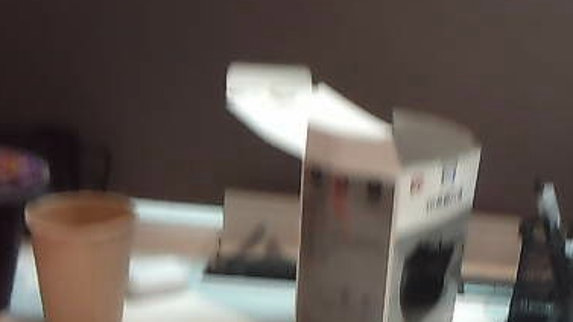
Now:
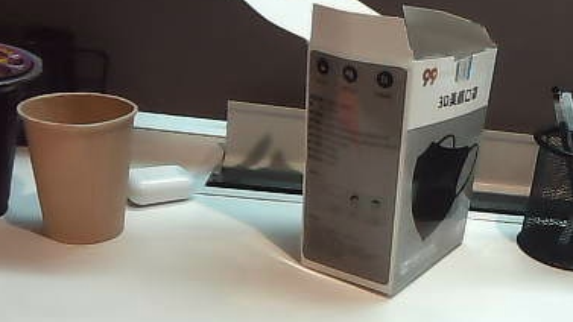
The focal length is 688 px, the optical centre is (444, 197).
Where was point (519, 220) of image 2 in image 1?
[506, 306]
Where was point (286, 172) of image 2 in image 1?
[280, 257]
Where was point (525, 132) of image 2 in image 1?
[512, 213]
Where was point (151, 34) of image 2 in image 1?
[152, 127]
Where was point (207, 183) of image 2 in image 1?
[203, 271]
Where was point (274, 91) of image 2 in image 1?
[269, 179]
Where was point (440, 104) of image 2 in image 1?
[426, 207]
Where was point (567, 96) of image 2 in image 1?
[549, 188]
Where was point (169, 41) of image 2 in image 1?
[170, 134]
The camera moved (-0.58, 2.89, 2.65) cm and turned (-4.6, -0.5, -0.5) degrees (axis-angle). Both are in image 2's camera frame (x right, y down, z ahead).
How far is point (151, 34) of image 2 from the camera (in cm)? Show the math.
In image 1: (152, 127)
Lens distortion: small
Corrected for the turn = (152, 127) rotated by (4.6, 0.5, 0.5) degrees = (157, 68)
Shift in y = 68 - 34 = 34 px
Pixels from centre = 68 - 197 = -129 px
Depth = (focal length * move down - pixels from centre * move ahead) / shift = (688 * 2.89 - (-129) * 2.65) / 34 = (1988.32 - (-341.85)) / 34 = 2330.17 / 34 = 68.5 cm
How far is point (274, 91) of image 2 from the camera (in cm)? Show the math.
In image 1: (269, 179)
Lens distortion: small
Corrected for the turn = (269, 179) rotated by (4.6, 0.5, 0.5) degrees = (275, 122)
Shift in y = 122 - 91 = 31 px
Pixels from centre = 122 - 197 = -75 px
Depth = (focal length * move down - pixels from centre * move ahead) / shift = (688 * 2.89 - (-75) * 2.65) / 31 = (1988.32 - (-198.75)) / 31 = 2187.07 / 31 = 70.6 cm
